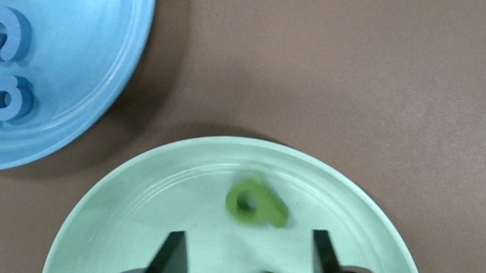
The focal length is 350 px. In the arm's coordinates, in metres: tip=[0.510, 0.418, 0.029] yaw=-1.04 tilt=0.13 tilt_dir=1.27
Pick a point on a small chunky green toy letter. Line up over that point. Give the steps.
Small chunky green toy letter: pixel (250, 202)
Where the gripper would land: (256, 226)
Offset right in the picture ≈ -0.003 m
Offset up in the picture ≈ 0.015 m
Picture right, in the arm's axes = (cos(yaw), sin(yaw)) = (cos(-1.04), sin(-1.04)) = (0.506, -0.862)
Picture up, in the arm's axes = (-sin(yaw), cos(yaw)) = (0.862, 0.506)
Move = offset right × picture right + offset up × picture up = -0.003 × (0.506, -0.862) + 0.015 × (0.862, 0.506) = (0.011, 0.010) m
Goal = tip + move = (0.510, 0.418) + (0.011, 0.010) = (0.521, 0.428) m
Length of the move = √(0.011² + 0.010²) = 0.015 m
Already lined up (within 0.02 m)? 0.015 < 0.02, so yes
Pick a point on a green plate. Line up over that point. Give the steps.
Green plate: pixel (172, 188)
Where the gripper would land: (256, 226)
Offset right in the picture ≈ -0.044 m
Offset up in the picture ≈ 0.022 m
Picture right, in the arm's axes = (cos(yaw), sin(yaw)) = (cos(-1.04), sin(-1.04)) = (0.506, -0.862)
Picture up, in the arm's axes = (-sin(yaw), cos(yaw)) = (0.862, 0.506)
Move = offset right × picture right + offset up × picture up = -0.044 × (0.506, -0.862) + 0.022 × (0.862, 0.506) = (-0.003, 0.049) m
Goal = tip + move = (0.510, 0.418) + (-0.003, 0.049) = (0.507, 0.467) m
Length of the move = √((-0.003)² + 0.049²) = 0.049 m
Already lined up (within 0.02 m)? 0.049 ≥ 0.02, so no
